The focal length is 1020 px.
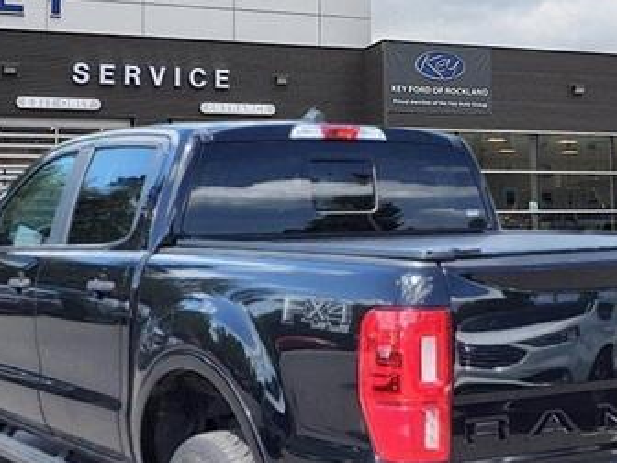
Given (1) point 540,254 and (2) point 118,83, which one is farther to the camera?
(2) point 118,83

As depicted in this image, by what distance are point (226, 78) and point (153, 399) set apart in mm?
24258

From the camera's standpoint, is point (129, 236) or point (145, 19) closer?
point (129, 236)

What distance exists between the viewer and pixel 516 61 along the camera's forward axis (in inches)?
1153

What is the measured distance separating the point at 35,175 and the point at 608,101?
2708 cm

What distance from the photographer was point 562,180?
30104 mm

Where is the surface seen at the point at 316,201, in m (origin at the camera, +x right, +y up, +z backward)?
(0.04, 0.14, -4.72)

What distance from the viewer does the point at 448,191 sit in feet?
17.0

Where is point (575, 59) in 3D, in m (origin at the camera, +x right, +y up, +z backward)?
(7.91, 5.08, -30.08)

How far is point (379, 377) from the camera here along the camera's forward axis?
9.75ft

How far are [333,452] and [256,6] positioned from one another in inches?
1248

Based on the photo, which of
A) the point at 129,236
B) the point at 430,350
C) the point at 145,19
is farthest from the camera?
the point at 145,19

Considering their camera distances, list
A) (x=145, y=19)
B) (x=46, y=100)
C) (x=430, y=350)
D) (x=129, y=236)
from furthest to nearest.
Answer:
(x=145, y=19) → (x=46, y=100) → (x=129, y=236) → (x=430, y=350)

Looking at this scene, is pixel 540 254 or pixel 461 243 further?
pixel 461 243

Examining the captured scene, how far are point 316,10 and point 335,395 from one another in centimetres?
3212

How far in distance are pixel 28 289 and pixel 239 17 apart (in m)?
29.4

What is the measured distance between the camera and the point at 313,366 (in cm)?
316

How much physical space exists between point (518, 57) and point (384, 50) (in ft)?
14.1

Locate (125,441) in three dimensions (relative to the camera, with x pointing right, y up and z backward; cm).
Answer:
(-74, -85, -417)

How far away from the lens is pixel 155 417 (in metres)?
4.13

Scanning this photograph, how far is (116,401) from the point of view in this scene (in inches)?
165

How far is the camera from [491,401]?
304cm

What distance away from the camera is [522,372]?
10.1 feet
